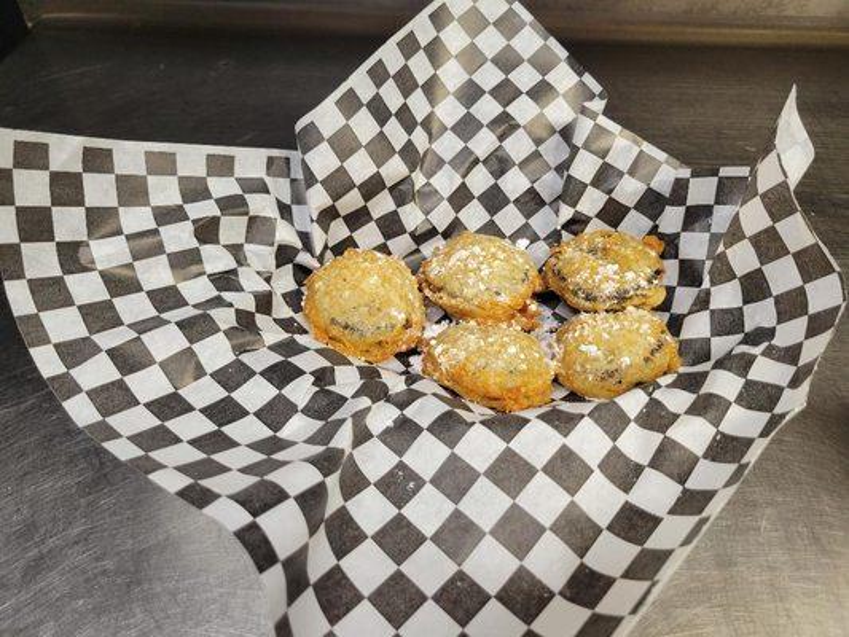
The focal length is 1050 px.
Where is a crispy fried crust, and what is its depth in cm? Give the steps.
Position in the image: (489, 365)
Edges: (424, 346), (550, 382)
Apparent span = sqrt((550 - 424)**2 + (382 - 346)**2) = 131 px
Real span ~ 5.8 cm
Distance from the camera = focal length * real span / apparent span = 1050 * 5.8 / 131 = 46.5 cm
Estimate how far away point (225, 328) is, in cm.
46.9
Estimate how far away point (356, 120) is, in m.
0.534
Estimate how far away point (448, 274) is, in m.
0.508
